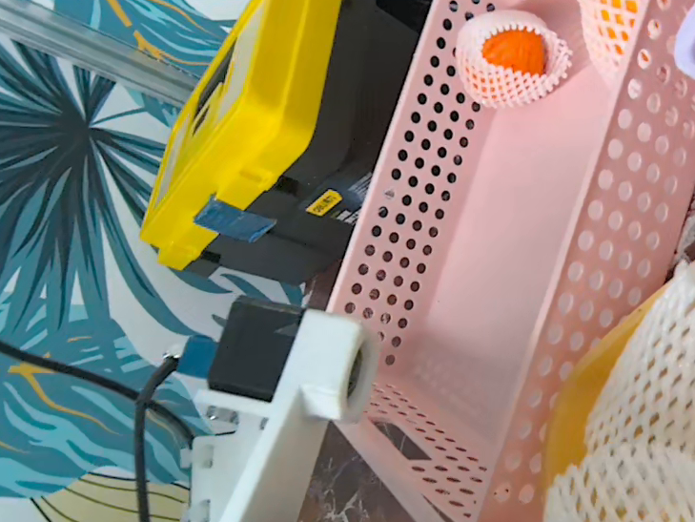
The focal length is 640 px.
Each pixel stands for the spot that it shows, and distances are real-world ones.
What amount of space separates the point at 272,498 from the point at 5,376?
0.639 meters

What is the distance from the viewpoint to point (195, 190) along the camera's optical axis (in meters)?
0.649

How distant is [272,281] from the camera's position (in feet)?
2.747

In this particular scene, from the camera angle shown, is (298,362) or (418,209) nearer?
(298,362)

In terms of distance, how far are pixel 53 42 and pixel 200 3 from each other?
0.612ft

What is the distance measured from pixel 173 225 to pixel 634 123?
53.3 centimetres

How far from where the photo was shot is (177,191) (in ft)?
2.209

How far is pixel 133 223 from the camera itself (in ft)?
2.810

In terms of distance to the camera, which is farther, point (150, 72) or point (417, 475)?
point (150, 72)

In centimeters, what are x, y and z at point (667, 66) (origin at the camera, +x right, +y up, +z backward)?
(15.7, 9.2, -29.0)

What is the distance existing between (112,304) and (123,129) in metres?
0.198

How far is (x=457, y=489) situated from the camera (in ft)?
1.137

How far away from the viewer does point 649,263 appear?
30.9 centimetres

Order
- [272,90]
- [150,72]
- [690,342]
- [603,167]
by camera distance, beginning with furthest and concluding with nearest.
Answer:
[150,72], [272,90], [603,167], [690,342]

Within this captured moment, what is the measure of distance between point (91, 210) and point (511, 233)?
54.2cm

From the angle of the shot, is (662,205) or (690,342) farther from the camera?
(662,205)

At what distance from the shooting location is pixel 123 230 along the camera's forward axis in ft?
2.787

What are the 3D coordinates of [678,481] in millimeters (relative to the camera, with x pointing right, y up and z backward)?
(107, -69, -191)

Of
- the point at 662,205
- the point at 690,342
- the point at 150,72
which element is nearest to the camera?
the point at 690,342

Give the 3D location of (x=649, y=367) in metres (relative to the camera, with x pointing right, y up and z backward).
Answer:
(0.113, -0.038, -0.223)

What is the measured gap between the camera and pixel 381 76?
0.566m

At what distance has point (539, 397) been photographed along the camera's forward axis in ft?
0.953

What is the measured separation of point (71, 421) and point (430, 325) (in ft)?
1.420
